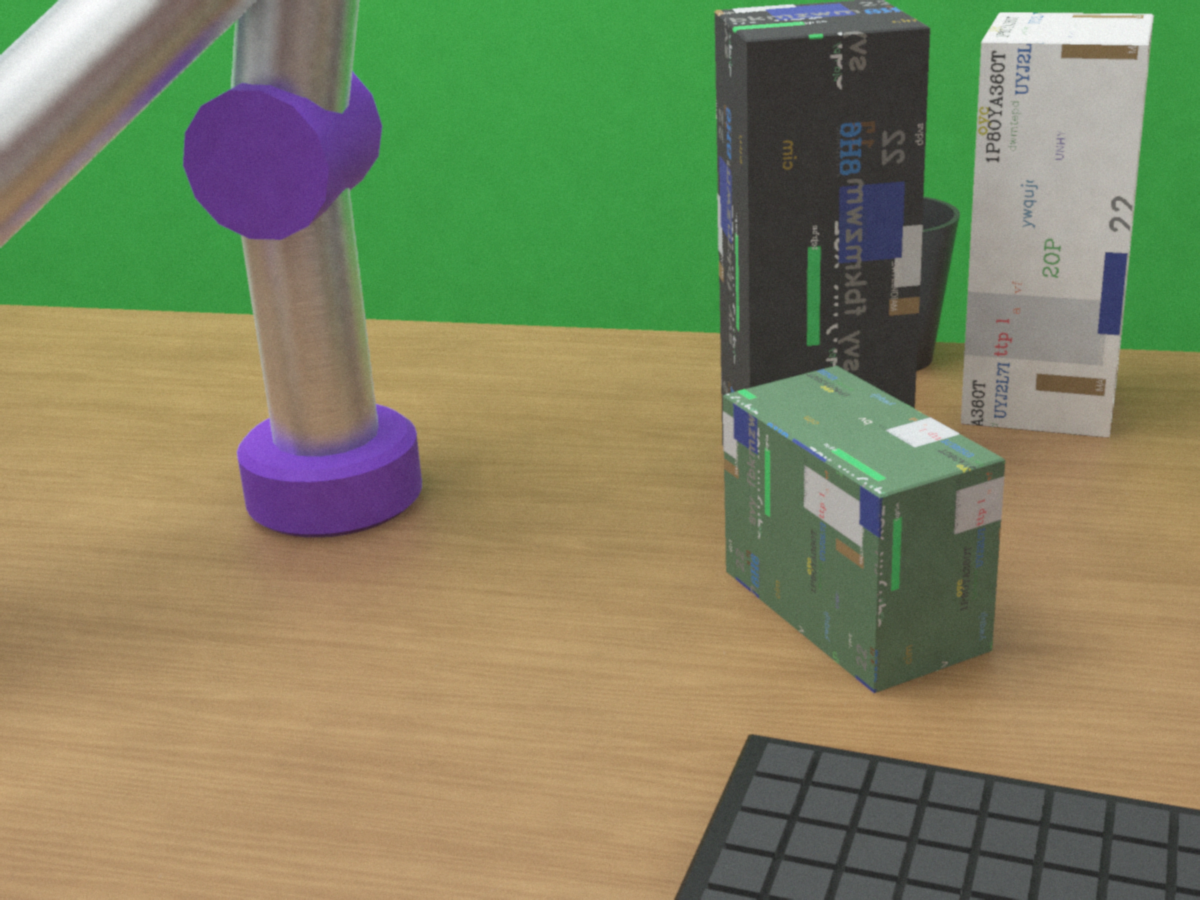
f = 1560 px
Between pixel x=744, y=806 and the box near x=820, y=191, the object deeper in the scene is the box near x=820, y=191.
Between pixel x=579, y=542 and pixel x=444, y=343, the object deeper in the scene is pixel x=444, y=343.
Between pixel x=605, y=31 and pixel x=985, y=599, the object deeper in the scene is pixel x=605, y=31.
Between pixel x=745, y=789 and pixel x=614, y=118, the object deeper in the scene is pixel x=614, y=118.
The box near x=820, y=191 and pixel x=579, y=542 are one hundred eighty-eight millimetres apart.
